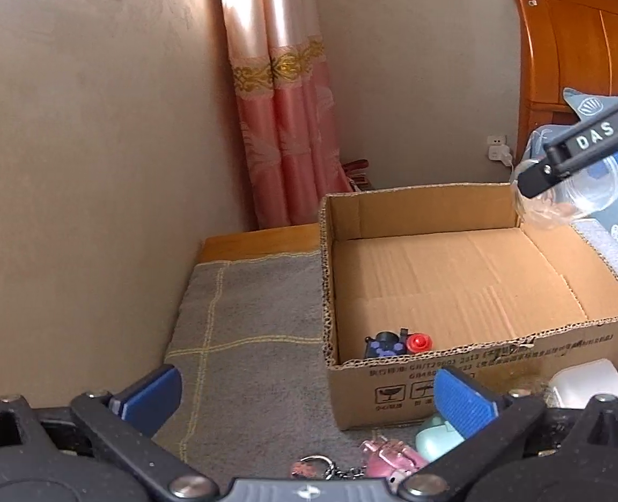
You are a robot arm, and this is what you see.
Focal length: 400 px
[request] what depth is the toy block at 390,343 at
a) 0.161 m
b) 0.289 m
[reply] b) 0.289 m
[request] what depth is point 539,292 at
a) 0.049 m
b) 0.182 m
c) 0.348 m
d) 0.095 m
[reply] c) 0.348 m
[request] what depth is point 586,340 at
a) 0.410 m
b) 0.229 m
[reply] b) 0.229 m
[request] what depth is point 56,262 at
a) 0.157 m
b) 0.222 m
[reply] b) 0.222 m
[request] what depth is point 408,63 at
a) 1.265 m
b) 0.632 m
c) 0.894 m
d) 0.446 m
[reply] a) 1.265 m
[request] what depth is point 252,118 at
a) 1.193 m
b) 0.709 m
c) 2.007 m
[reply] b) 0.709 m
